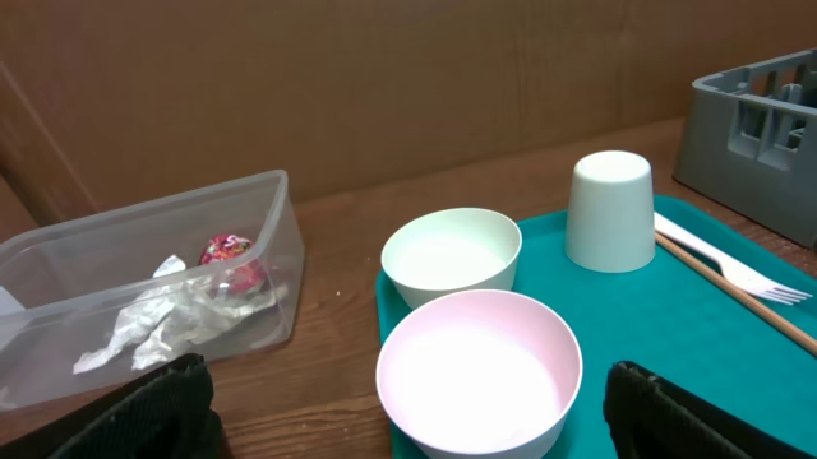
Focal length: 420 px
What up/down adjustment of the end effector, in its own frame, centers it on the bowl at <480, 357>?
down 0.131 metres
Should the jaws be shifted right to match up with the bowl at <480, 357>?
yes
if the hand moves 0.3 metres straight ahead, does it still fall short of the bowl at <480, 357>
no
